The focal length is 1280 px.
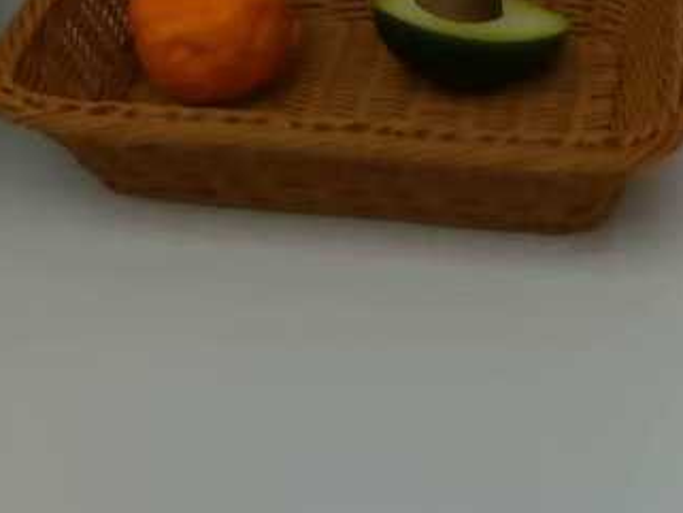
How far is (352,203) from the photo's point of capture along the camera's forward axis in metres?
0.555

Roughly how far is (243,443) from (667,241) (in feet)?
0.665

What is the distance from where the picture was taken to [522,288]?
53.0 centimetres

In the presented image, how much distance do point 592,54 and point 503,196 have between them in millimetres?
138

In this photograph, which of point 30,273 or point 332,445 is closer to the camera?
point 332,445

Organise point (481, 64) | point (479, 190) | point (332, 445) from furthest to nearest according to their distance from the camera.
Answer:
point (481, 64) → point (479, 190) → point (332, 445)

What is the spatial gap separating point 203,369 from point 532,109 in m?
0.207

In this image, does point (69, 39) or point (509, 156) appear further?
point (69, 39)

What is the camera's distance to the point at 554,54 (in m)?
0.603

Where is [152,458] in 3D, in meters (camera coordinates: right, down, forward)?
(-0.070, 0.075, 0.478)

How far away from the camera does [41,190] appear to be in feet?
1.982

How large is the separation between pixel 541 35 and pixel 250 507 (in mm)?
265

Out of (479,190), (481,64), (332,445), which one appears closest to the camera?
(332,445)

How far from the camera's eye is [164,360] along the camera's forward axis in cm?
51.6

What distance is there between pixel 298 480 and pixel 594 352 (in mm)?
129

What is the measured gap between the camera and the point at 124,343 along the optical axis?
1.724 feet

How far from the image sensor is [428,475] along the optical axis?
46.1cm

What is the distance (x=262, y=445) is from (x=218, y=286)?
0.302ft

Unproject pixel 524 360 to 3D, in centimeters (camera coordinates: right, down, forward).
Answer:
(7.2, 4.1, 49.9)

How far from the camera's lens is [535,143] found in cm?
49.4

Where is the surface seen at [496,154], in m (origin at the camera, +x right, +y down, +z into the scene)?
(0.059, -0.039, 0.492)

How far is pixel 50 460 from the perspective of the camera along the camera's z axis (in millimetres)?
481
